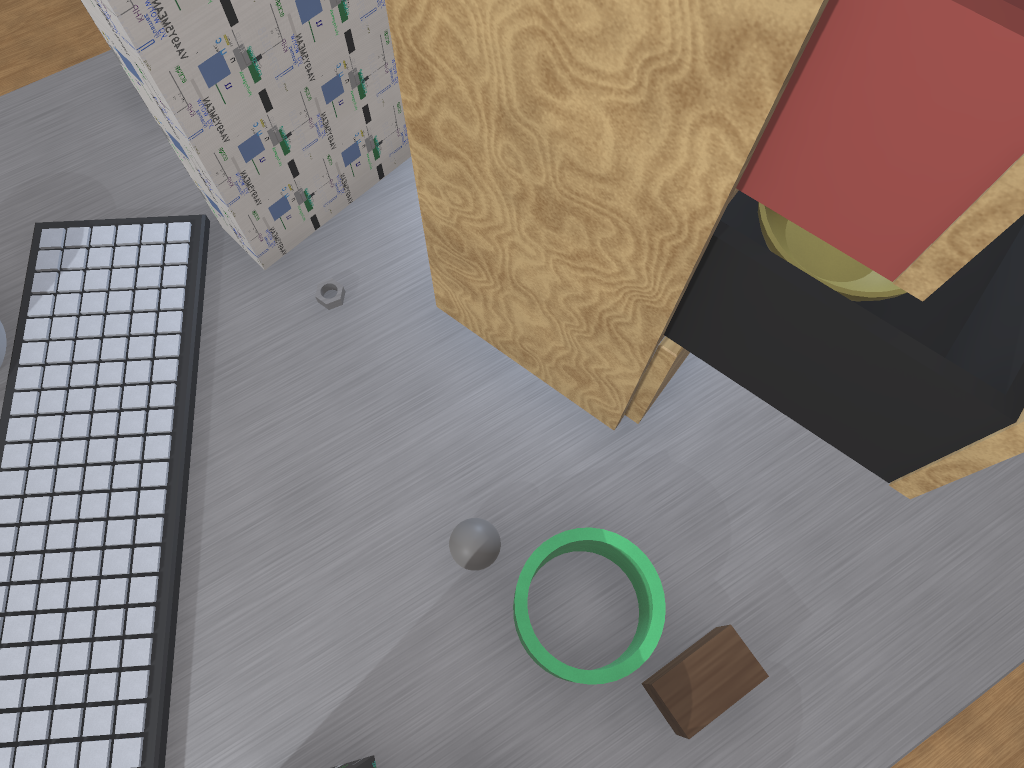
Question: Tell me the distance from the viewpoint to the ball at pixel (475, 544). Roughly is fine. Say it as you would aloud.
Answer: Four hundred eighty-three millimetres

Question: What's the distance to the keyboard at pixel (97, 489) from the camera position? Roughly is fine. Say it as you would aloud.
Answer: Five hundred ten millimetres

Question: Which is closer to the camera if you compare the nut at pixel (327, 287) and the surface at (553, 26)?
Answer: The surface at (553, 26)

